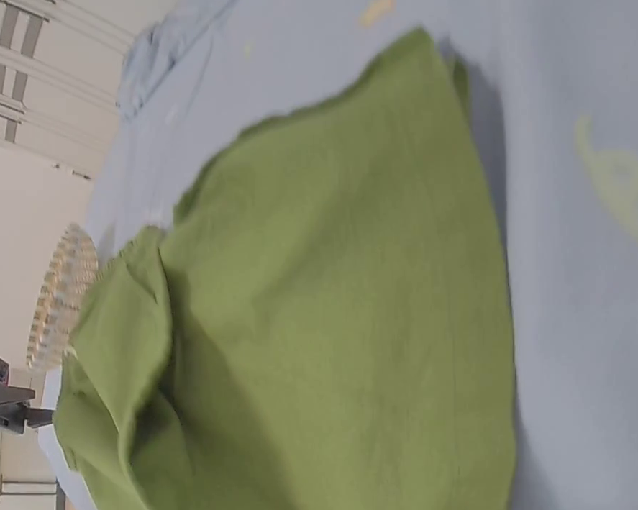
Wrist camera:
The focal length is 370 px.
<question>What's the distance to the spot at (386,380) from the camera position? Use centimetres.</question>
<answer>Roughly 12.3 centimetres</answer>
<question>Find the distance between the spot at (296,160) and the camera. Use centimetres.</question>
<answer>Roughly 18.9 centimetres</answer>
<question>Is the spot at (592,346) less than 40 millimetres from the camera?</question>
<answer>No</answer>
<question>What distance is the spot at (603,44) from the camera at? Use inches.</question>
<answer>Roughly 4.6 inches</answer>
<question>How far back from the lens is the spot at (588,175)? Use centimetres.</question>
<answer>Roughly 10.3 centimetres</answer>
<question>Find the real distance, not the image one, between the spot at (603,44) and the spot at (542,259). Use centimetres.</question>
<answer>Roughly 9.5 centimetres</answer>
